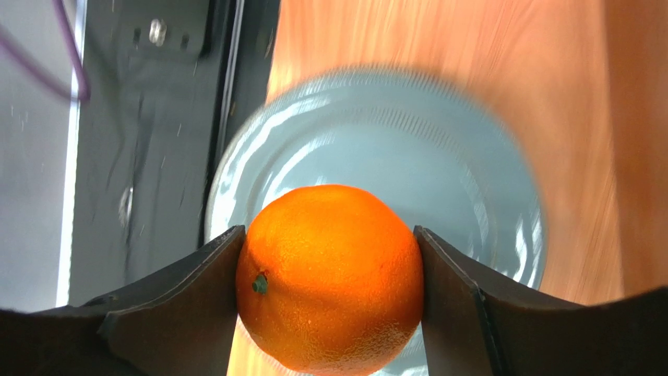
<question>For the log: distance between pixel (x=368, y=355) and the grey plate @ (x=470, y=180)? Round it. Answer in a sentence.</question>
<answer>I get 14cm.</answer>
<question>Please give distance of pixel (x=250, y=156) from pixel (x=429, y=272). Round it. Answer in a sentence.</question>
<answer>I'd say 16cm.</answer>
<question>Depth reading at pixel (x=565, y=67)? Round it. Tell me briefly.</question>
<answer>Somewhere near 20cm.</answer>
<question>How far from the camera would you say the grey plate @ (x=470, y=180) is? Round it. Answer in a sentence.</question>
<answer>It's about 21cm away.</answer>
